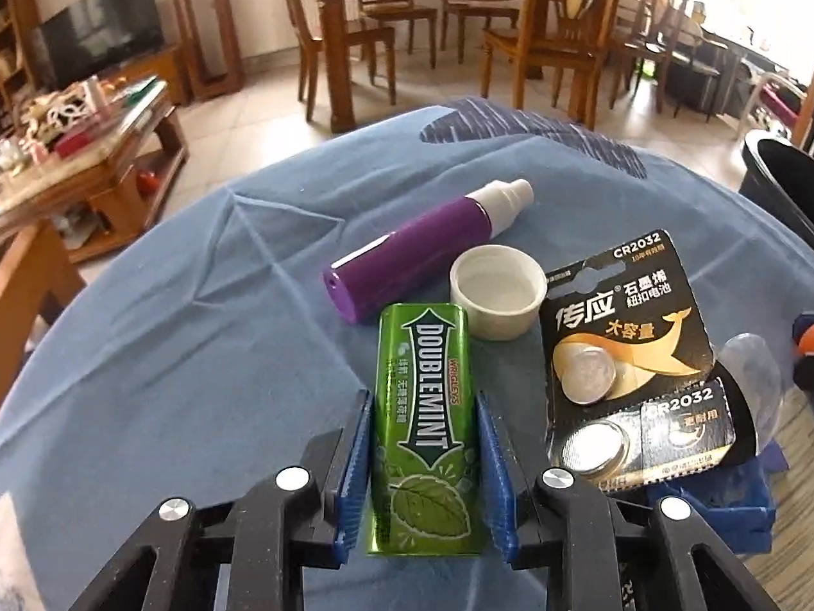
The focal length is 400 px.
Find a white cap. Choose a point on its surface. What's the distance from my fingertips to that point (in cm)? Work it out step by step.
Where the fingertips would meet: at (418, 414), depth ≈ 13.1 cm
White cap: at (498, 292), depth ≈ 14.7 cm
Ahead = object depth - fingertip depth = 14.7 - 13.1 = 1.6 cm
Right of the fingertips ≈ 3.0 cm
Down from the fingertips ≈ -4.2 cm
Distance = sqrt(ahead^2 + right^2 + down^2) = sqrt(1.6^2 + 3.0^2 + (-4.2)^2) = 5.4 cm
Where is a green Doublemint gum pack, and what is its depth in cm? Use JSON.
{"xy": [421, 357], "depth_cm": 11.8}
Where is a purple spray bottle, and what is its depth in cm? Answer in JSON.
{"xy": [417, 260], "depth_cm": 15.1}
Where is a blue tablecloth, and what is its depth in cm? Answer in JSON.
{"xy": [174, 370], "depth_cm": 13.7}
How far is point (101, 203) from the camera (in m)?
1.060
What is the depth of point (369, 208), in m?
0.187
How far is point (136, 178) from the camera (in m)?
1.294
